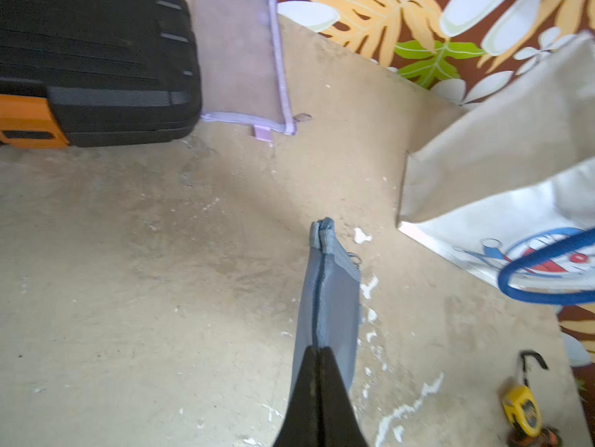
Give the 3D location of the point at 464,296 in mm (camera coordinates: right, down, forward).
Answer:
(282, 114, 399)

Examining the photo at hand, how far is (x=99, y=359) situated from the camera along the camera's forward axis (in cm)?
20.5

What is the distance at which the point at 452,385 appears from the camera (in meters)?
0.34

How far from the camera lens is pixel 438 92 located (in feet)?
1.82

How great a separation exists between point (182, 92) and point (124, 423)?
0.25m

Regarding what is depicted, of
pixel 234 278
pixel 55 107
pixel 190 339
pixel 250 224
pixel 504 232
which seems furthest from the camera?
pixel 504 232

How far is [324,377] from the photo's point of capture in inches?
3.02

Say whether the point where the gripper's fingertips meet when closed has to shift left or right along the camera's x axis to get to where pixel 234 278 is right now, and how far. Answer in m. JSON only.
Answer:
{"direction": "left", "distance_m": 0.071}

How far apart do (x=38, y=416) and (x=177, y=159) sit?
20.7cm

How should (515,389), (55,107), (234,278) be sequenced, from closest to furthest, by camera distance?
(55,107), (234,278), (515,389)

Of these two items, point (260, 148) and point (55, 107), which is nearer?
point (55, 107)

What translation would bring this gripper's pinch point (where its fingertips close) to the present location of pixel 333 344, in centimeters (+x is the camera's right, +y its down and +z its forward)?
(1.7, 2.9, 7.7)

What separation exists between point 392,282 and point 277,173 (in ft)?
0.69

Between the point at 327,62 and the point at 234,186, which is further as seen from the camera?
the point at 327,62

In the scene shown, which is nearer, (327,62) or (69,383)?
(69,383)

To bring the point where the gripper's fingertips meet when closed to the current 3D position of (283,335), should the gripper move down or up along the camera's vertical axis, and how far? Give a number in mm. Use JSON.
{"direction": "down", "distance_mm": 59}

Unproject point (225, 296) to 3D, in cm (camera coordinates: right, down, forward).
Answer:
(-6.9, 6.6, 25.1)

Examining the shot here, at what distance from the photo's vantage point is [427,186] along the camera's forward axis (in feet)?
1.22

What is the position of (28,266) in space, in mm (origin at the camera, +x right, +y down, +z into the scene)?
(-198, 30, 203)

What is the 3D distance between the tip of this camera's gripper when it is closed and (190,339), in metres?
0.18

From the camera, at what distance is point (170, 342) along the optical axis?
22.5 centimetres

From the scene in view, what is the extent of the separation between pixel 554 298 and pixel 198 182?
49.4 cm

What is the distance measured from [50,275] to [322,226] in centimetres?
21.9

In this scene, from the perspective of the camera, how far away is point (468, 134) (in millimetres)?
332

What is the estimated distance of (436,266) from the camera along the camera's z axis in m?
0.39

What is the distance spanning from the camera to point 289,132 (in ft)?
1.06

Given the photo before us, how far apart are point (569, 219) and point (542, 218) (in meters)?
0.02
